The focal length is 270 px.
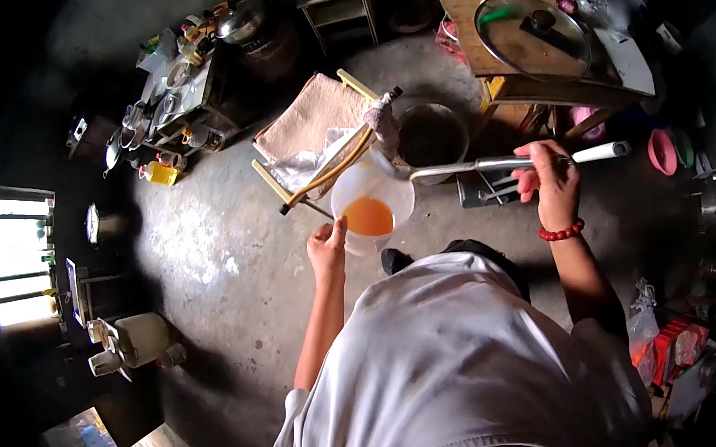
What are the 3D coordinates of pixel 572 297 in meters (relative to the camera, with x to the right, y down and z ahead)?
(0.306, 0.106, 0.288)

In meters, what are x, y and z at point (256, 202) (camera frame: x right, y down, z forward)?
(-0.624, -0.132, 1.574)

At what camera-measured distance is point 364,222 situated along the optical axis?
0.710 m

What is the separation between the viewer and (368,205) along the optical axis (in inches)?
27.37

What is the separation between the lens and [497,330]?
21.4cm

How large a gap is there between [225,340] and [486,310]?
1.984 metres

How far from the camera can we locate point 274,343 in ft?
5.136

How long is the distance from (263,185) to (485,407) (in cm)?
162.2

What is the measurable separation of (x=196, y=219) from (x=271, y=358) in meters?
1.121

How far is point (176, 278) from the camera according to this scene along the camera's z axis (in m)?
1.819

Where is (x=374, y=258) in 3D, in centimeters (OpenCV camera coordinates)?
(8.3, 17.6, 137.0)

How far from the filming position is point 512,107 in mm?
1143

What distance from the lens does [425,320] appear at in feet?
0.832

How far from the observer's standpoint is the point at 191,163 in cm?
168.8

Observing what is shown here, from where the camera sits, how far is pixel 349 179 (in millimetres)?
530
